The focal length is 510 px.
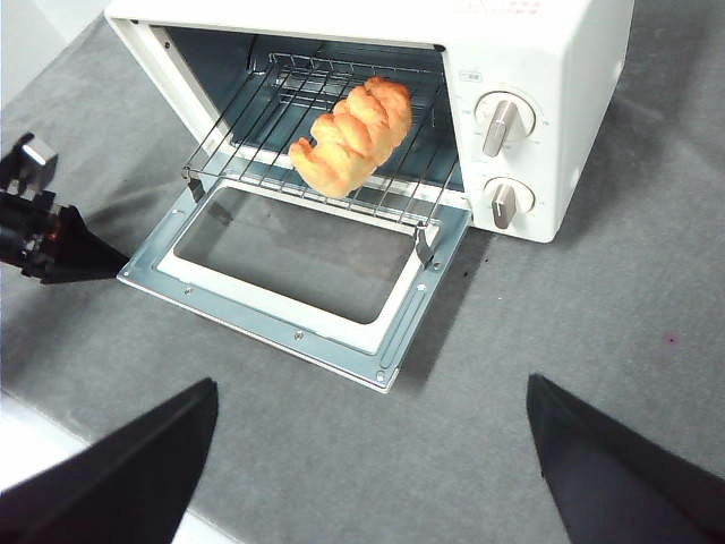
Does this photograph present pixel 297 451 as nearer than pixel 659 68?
Yes

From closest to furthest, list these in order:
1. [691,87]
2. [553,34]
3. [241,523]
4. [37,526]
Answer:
1. [37,526]
2. [553,34]
3. [241,523]
4. [691,87]

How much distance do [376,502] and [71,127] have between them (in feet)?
2.116

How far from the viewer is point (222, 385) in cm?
43.8

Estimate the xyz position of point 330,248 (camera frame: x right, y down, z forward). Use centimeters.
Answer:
(-4.0, -2.1, 48.7)

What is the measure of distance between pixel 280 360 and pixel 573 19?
0.326 m

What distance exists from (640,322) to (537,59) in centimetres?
21.4

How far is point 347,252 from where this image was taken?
0.480m

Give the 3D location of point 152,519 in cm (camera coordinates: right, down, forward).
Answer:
(-4.0, 4.5, 9.3)

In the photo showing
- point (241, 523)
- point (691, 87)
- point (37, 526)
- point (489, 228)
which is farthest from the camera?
point (691, 87)

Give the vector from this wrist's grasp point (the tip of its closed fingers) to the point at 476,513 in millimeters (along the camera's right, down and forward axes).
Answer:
(68, 131, 214)

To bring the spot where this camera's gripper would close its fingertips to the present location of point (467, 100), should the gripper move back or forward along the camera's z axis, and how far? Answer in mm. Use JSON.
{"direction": "forward", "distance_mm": 188}

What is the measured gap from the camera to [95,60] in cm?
78.2

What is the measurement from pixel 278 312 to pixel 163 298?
0.116 m

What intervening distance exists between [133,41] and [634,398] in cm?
46.8

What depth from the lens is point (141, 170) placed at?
24.30 inches

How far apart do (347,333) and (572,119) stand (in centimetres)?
21.8

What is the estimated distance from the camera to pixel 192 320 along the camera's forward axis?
0.484 meters

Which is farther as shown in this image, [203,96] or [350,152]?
[203,96]

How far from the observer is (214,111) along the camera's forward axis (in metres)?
0.500

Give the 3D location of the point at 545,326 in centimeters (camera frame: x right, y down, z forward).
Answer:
(13.3, 4.3, 39.2)

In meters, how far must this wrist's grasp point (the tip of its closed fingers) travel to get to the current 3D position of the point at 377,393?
0.285

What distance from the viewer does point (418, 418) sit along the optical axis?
1.248 feet

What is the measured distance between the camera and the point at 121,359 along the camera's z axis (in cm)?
47.8

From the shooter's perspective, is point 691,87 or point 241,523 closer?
point 241,523

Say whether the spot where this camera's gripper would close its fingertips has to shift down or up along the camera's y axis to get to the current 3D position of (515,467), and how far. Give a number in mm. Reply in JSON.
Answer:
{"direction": "down", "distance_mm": 103}

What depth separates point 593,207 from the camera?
435mm
